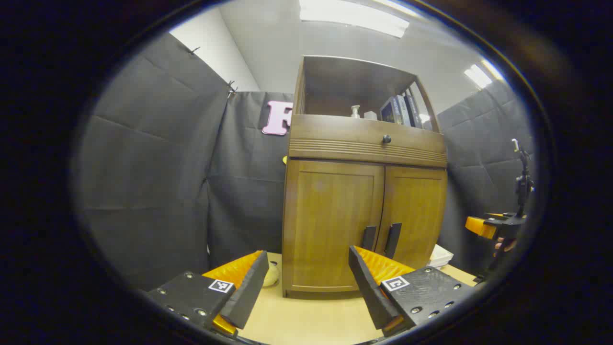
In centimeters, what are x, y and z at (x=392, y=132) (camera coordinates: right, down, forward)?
(27.8, -15.4, 41.9)

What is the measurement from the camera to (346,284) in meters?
0.39

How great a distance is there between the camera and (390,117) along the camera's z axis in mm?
600

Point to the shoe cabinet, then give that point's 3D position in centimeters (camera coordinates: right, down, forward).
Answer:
(364, 191), at (16.2, 5.2, 40.2)

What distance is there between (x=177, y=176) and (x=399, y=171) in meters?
0.98

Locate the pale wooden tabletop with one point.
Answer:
[306, 321]

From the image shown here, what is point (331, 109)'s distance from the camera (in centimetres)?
83.4

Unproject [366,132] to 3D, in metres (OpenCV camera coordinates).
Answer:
(0.182, -0.144, 0.418)

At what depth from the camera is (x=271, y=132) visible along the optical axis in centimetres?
104.5

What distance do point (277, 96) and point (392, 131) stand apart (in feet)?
3.34

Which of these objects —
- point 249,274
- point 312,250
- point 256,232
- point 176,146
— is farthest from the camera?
point 256,232

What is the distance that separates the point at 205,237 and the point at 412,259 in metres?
1.08

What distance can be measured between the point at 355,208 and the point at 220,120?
110.7 cm

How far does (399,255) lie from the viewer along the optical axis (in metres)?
0.37

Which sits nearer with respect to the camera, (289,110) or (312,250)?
(312,250)

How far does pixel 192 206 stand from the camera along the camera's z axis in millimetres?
687

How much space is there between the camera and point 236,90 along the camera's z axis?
43.02 inches

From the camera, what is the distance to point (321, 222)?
0.40 m

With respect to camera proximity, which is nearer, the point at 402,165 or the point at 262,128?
the point at 402,165

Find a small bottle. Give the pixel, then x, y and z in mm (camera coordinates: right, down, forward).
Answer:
(355, 111), at (233, -344, 642)
